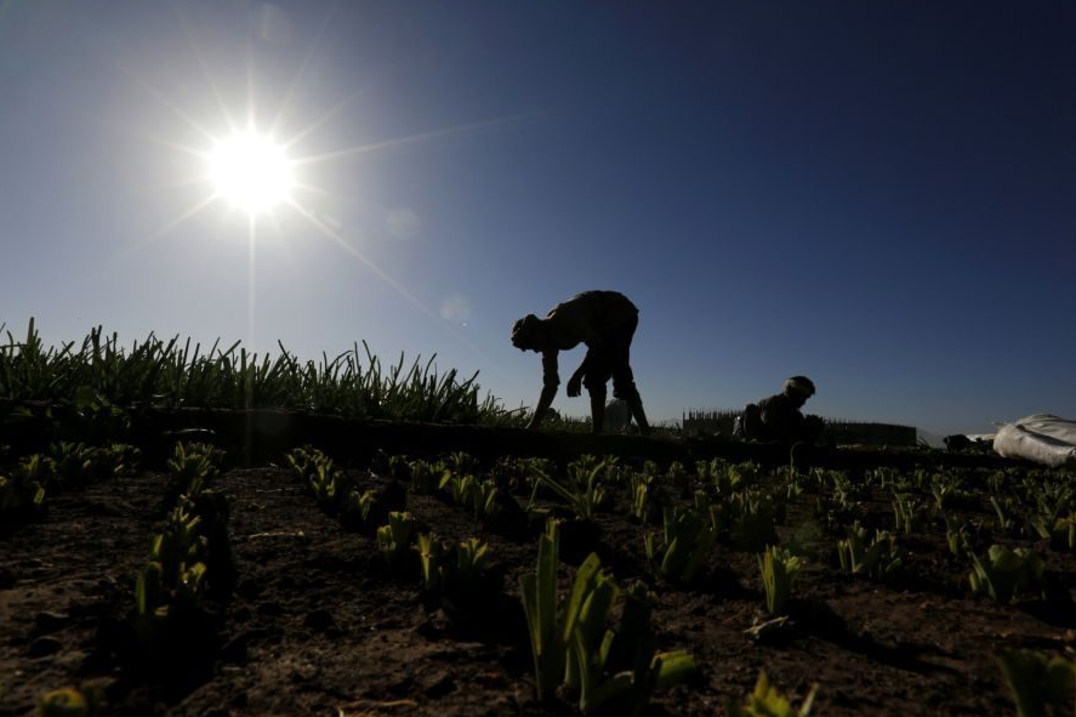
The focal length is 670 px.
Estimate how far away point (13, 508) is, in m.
1.206
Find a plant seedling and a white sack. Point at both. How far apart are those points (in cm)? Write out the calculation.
Plant seedling: at (681, 545), depth ≈ 116.3 cm
White sack: at (1049, 450), depth ≈ 428.4 cm
Offset across the image ≈ 306.9 cm
Depth offset = 428.4 - 116.3 = 312.1 cm
Total distance = √(offset across the image² + depth offset²) = √(306.9² + 312.1²) = 437.7 cm
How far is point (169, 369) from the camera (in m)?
2.528
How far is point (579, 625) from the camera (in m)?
0.914
